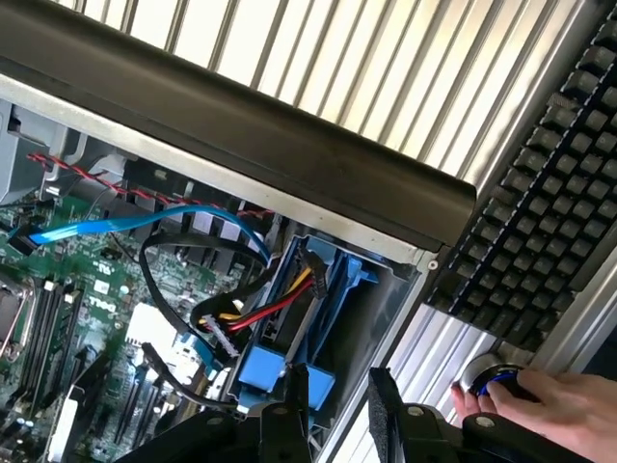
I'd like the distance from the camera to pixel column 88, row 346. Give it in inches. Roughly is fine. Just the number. 14
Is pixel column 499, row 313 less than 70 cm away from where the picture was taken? Yes
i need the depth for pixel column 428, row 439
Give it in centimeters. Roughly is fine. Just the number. 8
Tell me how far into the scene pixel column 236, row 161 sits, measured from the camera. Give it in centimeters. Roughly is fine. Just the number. 18
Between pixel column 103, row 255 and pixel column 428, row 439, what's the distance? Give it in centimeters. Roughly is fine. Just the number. 34
